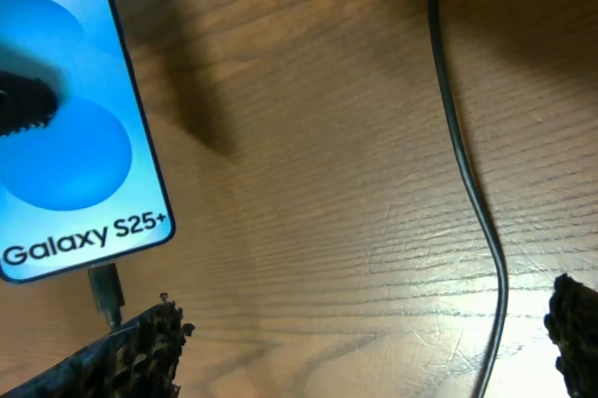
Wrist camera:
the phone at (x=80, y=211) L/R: left
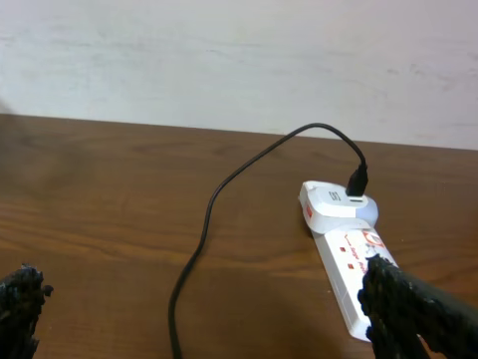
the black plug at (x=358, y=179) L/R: right
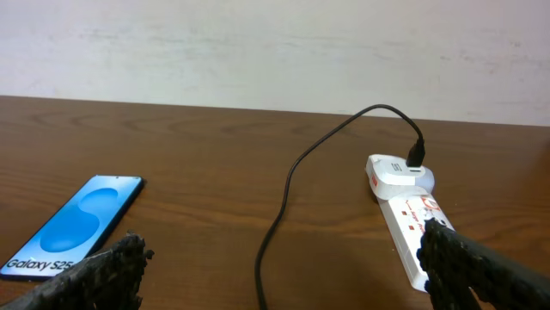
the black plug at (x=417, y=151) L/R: right
